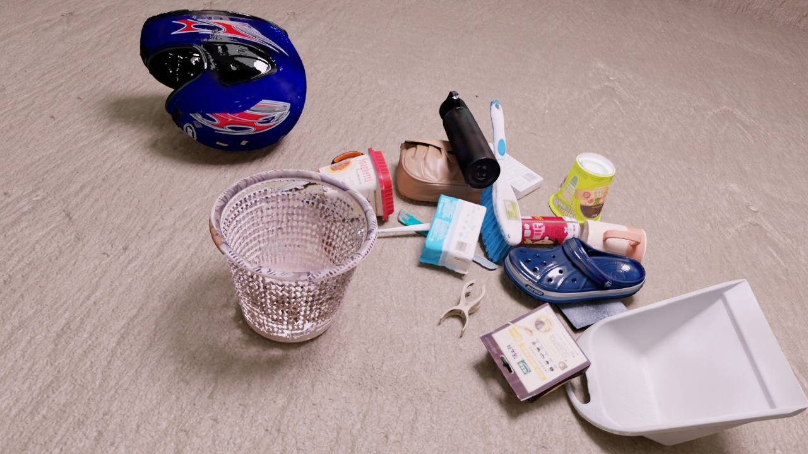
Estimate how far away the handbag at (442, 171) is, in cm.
118.4
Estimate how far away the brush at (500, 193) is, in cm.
110.4
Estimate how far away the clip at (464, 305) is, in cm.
95.5
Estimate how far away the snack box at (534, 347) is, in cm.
86.9
